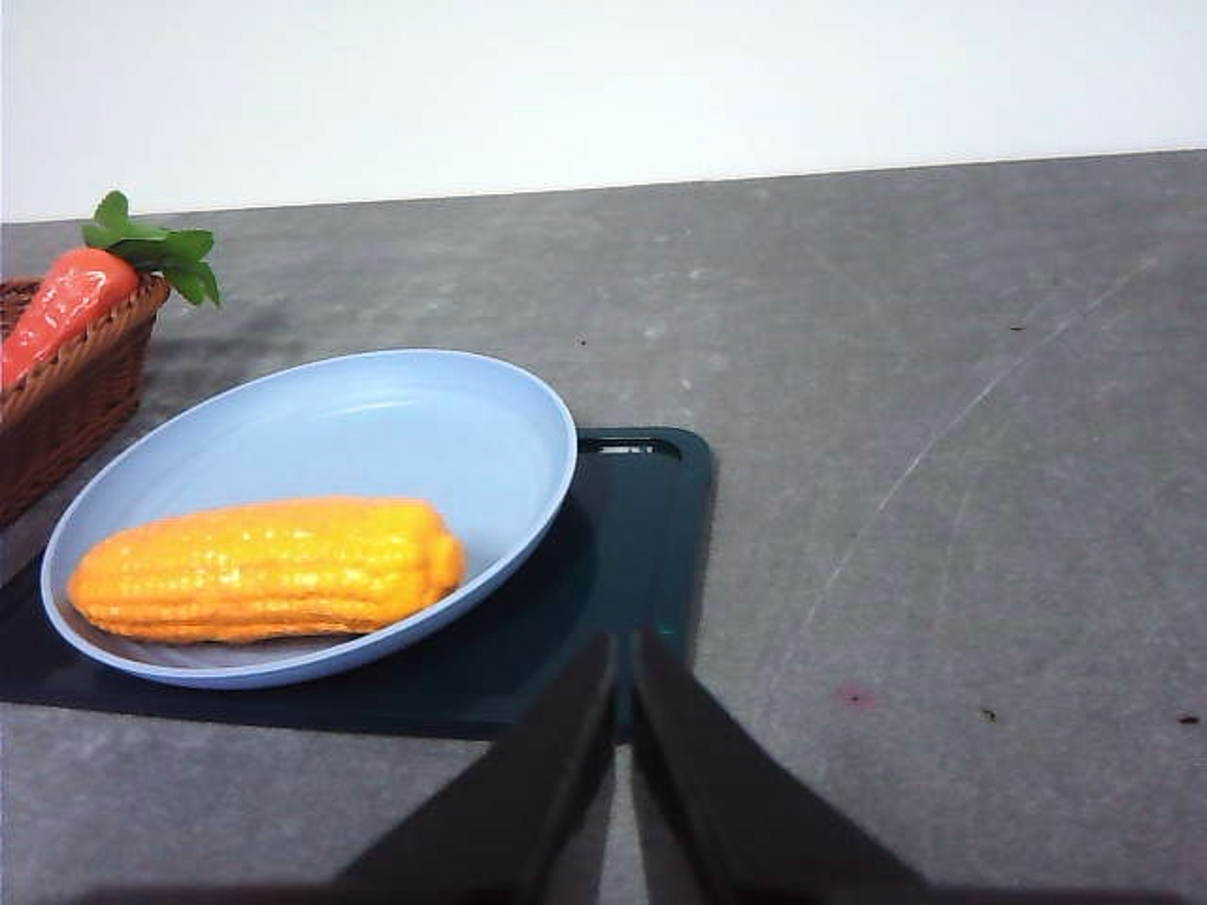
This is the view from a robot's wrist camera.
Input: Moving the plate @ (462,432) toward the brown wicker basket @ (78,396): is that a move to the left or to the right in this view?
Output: left
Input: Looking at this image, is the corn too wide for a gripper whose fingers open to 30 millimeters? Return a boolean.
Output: true
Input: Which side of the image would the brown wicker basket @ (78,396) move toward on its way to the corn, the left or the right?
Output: right
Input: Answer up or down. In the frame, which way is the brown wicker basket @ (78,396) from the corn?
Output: up
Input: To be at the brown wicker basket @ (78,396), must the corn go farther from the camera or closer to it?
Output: farther
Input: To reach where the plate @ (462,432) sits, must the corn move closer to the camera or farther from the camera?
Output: farther
